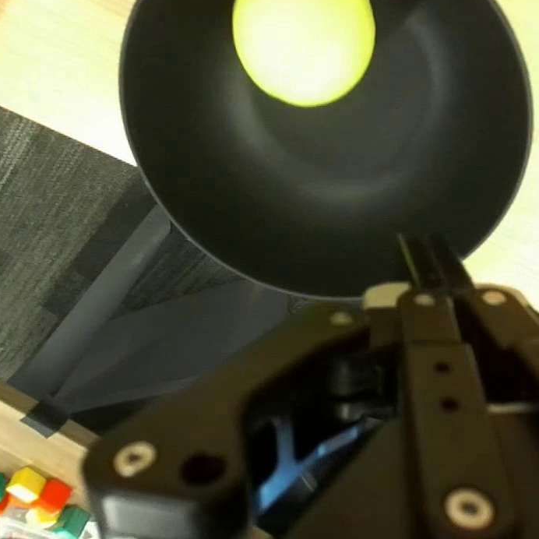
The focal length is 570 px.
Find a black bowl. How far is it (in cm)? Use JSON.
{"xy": [293, 185], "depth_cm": 30.5}
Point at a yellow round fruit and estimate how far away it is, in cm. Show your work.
Position in the image: (303, 18)
Edges: (234, 42), (374, 42)
Size in the image = 374 - 234 = 140 px
Real size: about 5.6 cm
Distance from the camera = focal length * real size / size in the image = 570 * 5.6 / 140 = 22.8 cm
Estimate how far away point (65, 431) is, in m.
0.83
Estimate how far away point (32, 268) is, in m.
1.66
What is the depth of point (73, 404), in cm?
124.7
